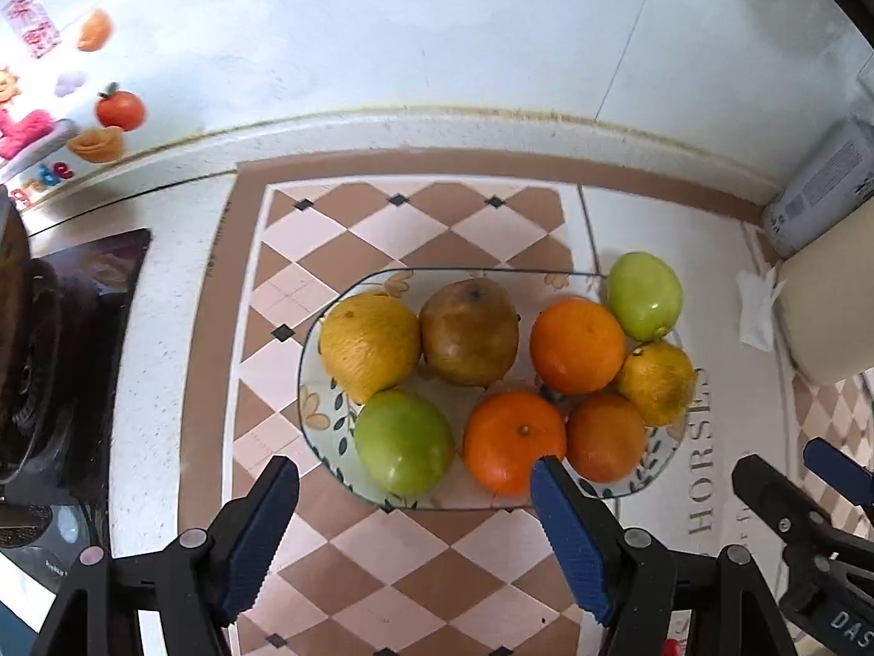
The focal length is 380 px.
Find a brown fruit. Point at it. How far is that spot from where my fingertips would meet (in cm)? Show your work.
Where the fingertips would meet: at (412, 457), depth ≈ 13.1 cm
Brown fruit: at (469, 333), depth ≈ 20.1 cm
Ahead = object depth - fingertip depth = 20.1 - 13.1 = 7.0 cm
Right of the fingertips ≈ 3.0 cm
Down from the fingertips ≈ -4.8 cm
Distance = √(ahead² + right² + down²) = √(7.0² + 3.0² + (-4.8)²) = 9.0 cm
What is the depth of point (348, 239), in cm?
29.6
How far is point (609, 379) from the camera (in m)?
0.21
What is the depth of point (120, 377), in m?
0.27
